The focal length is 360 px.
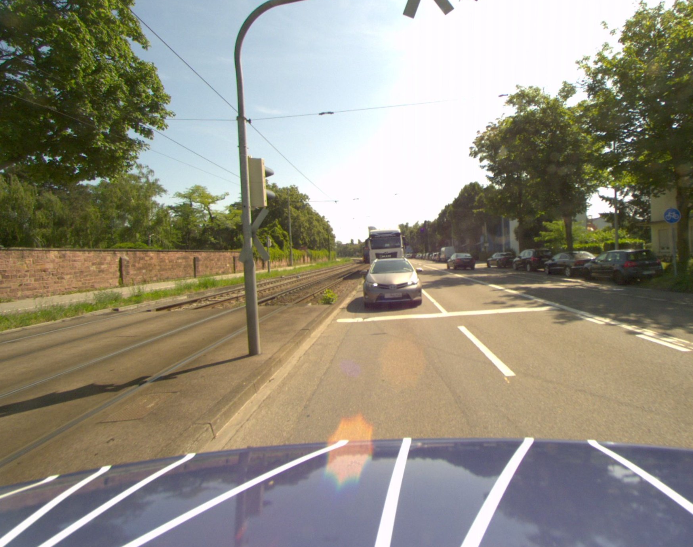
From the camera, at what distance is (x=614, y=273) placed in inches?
541

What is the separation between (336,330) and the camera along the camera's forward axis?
860 cm

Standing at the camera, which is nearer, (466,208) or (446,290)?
(446,290)

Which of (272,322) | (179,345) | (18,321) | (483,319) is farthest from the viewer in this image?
(18,321)

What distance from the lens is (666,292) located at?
442 inches

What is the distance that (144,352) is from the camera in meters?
7.16

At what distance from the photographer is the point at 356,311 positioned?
1105 centimetres

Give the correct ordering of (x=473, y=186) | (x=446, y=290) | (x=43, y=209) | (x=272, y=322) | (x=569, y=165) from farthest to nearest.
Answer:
(x=473, y=186), (x=43, y=209), (x=569, y=165), (x=446, y=290), (x=272, y=322)

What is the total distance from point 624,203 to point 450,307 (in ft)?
139

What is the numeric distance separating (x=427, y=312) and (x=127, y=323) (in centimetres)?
797

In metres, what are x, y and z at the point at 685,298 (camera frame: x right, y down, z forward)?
(10.72, 0.82, 9.72)

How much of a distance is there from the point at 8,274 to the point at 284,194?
193ft

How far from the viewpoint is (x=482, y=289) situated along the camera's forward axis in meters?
14.2

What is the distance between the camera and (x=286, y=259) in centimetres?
5449

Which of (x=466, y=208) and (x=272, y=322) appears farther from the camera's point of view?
(x=466, y=208)

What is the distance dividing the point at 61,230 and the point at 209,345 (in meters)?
53.2

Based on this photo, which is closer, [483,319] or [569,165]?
[483,319]

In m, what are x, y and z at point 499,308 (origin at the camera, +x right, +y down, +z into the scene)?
(4.31, 0.98, 9.44)

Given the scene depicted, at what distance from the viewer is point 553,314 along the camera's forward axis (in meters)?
8.14

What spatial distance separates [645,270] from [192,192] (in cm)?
6341

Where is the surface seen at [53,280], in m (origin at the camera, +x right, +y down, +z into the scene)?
(-12.07, 0.24, 17.80)

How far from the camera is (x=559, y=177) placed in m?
21.0

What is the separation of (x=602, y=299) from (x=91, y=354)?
41.3 ft
